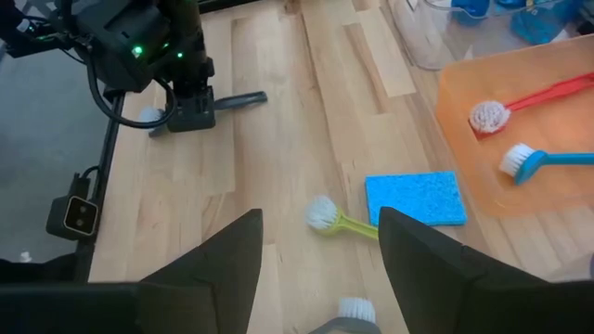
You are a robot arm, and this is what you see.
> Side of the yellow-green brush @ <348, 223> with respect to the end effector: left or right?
right
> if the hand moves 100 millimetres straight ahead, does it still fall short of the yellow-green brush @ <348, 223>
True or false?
True
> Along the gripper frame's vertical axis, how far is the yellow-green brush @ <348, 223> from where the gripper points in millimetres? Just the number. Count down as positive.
+117
